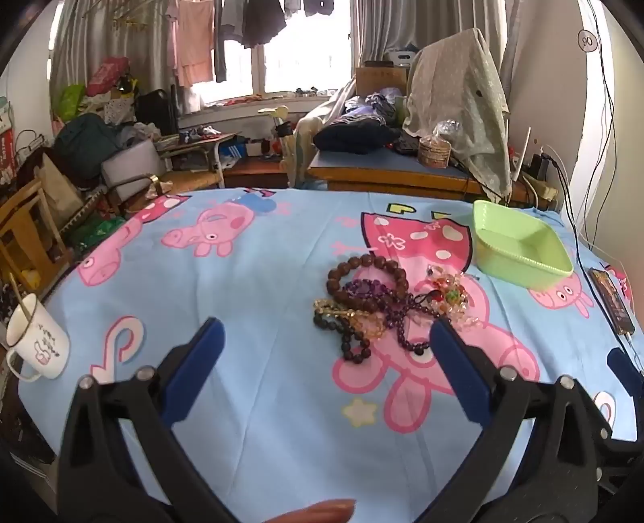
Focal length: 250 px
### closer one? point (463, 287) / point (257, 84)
I'd say point (463, 287).

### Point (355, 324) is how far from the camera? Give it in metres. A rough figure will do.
Roughly 0.24 m from the viewpoint.

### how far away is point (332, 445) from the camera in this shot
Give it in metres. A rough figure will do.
The camera is 0.15 m from point (332, 445).

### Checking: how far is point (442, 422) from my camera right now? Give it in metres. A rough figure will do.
0.15 m.

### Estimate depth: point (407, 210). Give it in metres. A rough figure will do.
The depth is 0.45 m.

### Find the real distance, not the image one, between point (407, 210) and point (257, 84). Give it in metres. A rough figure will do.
approx 1.87 m

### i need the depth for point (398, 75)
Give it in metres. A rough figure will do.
It's roughly 1.15 m from the lens.

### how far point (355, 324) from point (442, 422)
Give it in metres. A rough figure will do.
0.13 m

